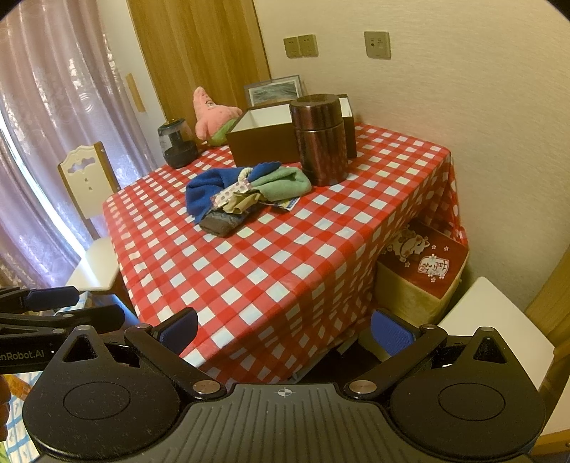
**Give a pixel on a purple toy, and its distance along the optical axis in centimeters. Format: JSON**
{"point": null, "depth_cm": null}

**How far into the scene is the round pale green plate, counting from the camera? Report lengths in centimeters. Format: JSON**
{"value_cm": null}

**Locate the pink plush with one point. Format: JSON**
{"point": [213, 116]}

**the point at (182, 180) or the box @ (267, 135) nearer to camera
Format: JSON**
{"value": "box @ (267, 135)"}

